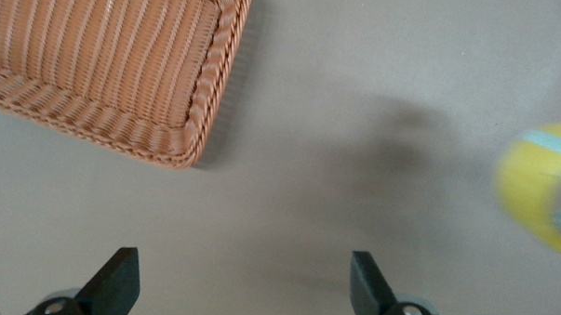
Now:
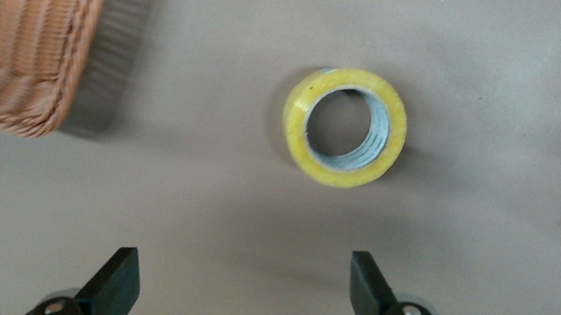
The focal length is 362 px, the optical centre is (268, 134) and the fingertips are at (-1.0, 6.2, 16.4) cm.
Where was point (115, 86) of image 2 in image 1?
[222, 128]
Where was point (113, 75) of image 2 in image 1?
[220, 120]
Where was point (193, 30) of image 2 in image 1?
[279, 84]
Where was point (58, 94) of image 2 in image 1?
[198, 138]
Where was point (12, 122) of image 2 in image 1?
[164, 160]
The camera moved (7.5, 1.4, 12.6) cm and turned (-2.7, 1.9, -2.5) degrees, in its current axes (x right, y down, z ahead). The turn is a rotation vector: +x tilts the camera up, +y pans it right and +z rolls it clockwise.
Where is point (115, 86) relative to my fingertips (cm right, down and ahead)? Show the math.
Match in image 1: (222, 128)
Lens distortion: small
Without the rotation = (222, 128) rotated by (2.7, -1.9, 2.5) degrees = (210, 109)
Shift in x = 210 - 115 = 95 px
Pixels from centre = 210 - 268 = -58 px
Depth = (focal length · move right - pixels from centre · move ahead) / shift = (362 · 7.5 - (-58) · 12.6) / 95 = (2715 - (-730.8)) / 95 = 3445.8 / 95 = 36.3 cm
Right of the camera = (x - centre x) · depth / focal length = (115 - 268) · 36.3 / 362 = -15.3 cm
Down from the camera = (y - centre y) · depth / focal length = (86 - 134) · 36.3 / 362 = -4.8 cm
From the fingertips = (right, down, depth) - fingertips = (-15.3, -4.8, 36.3) - (-1.0, 6.2, 16.4) = (-14.3, -11.0, 19.9) cm
Between the fingers? no
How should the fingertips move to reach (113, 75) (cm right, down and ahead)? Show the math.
Match in image 1: (220, 120)
Lens distortion: small
Without the rotation = (220, 120) rotated by (2.7, -1.9, 2.5) degrees = (209, 100)
Shift in x = 209 - 113 = 96 px
Pixels from centre = 209 - 268 = -59 px
Depth = (focal length · move right - pixels from centre · move ahead) / shift = (362 · 7.5 - (-59) · 12.6) / 96 = (2715 - (-743.4)) / 96 = 3458.4 / 96 = 36.0 cm
Right of the camera = (x - centre x) · depth / focal length = (113 - 268) · 36.0 / 362 = -15.4 cm
Down from the camera = (y - centre y) · depth / focal length = (75 - 134) · 36.0 / 362 = -5.9 cm
From the fingertips = (right, down, depth) - fingertips = (-15.4, -5.9, 36.0) - (-1.0, 6.2, 16.4) = (-14.4, -12.1, 19.6) cm
Between the fingers? no
